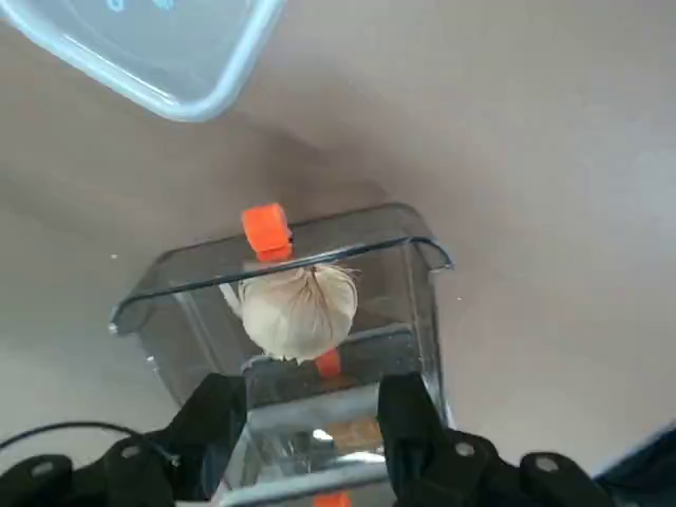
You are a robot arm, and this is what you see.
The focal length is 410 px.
Looking through the camera, point 97,315 is about 10.4 inches away.
From the look of it, point 618,436 is 14.3 inches from the camera.
The estimated depth of point 540,58 from the camera is 8.0 inches.
